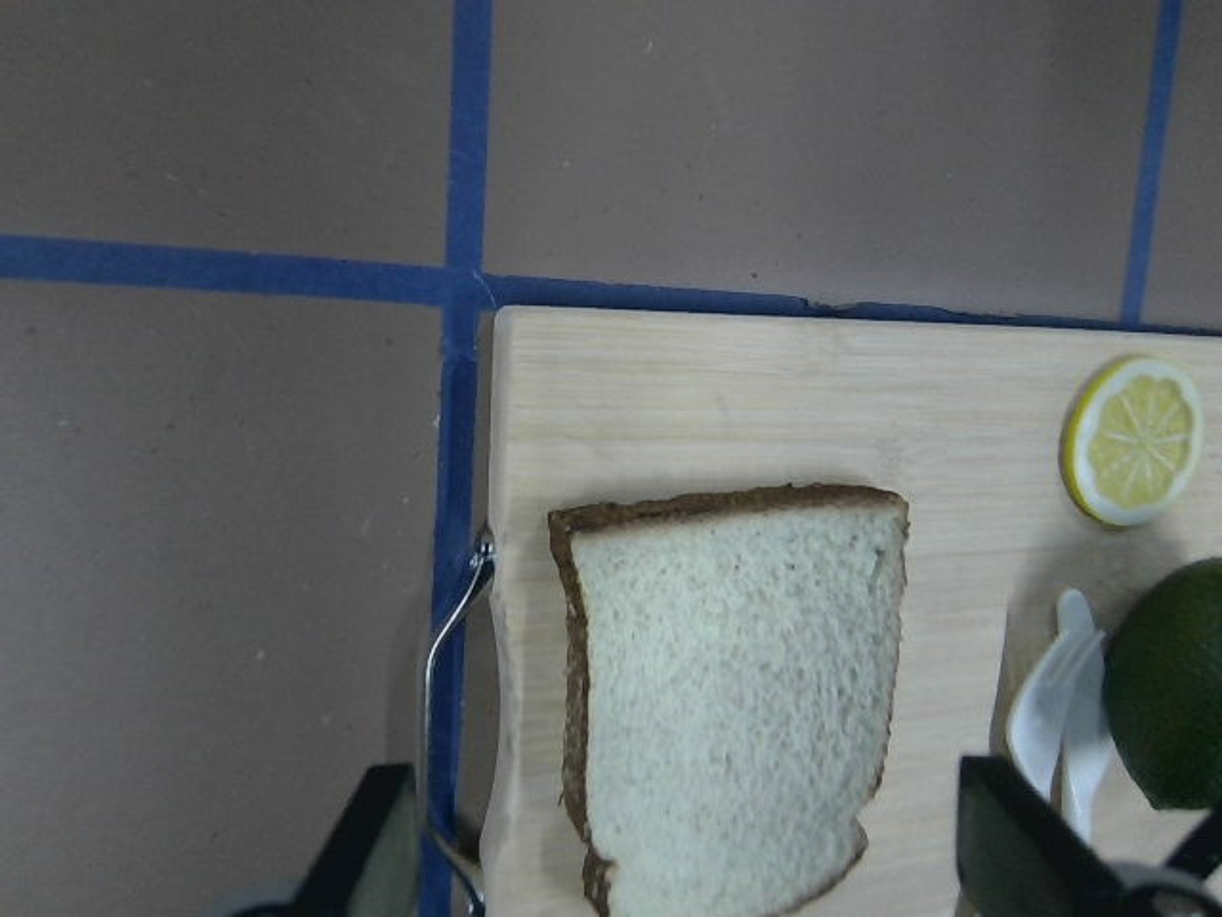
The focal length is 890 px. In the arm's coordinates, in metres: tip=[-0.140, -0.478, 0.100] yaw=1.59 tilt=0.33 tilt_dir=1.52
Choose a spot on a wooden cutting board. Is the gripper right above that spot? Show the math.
Wooden cutting board: at (617, 405)
Where the gripper would land: (549, 625)
Error right in the picture ≈ 0.020 m
Error up in the picture ≈ 0.061 m
Picture right, in the arm's axes = (cos(yaw), sin(yaw)) = (cos(1.59), sin(1.59)) = (-0.019, 1.000)
Picture up, in the arm's axes = (-sin(yaw), cos(yaw)) = (-1.000, -0.019)
Move = error right * picture right + error up * picture up = 0.020 * (-0.019, 1.000) + 0.061 * (-1.000, -0.019) = (-0.061, 0.019) m
Goal = tip + move = (-0.140, -0.478) + (-0.061, 0.019) = (-0.201, -0.459) m
Length of the move = sqrt((-0.061)^2 + 0.019^2) = 0.064 m
Lined up (within 0.02 m)? 0.064 >= 0.02, so no
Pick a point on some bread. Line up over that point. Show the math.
Bread: at (736, 616)
Where the gripper would land: (549, 625)
Error right in the picture ≈ 0.051 m
Error up in the picture ≈ 0.001 m
Picture right, in the arm's axes = (cos(yaw), sin(yaw)) = (cos(1.59), sin(1.59)) = (-0.019, 1.000)
Picture up, in the arm's axes = (-sin(yaw), cos(yaw)) = (-1.000, -0.019)
Move = error right * picture right + error up * picture up = 0.051 * (-0.019, 1.000) + 0.001 * (-1.000, -0.019) = (-0.002, 0.051) m
Goal = tip + move = (-0.140, -0.478) + (-0.002, 0.051) = (-0.142, -0.427) m
Length of the move = sqrt((-0.002)^2 + 0.051^2) = 0.051 m
Lined up already (within 0.02 m)? 0.051 >= 0.02, so no
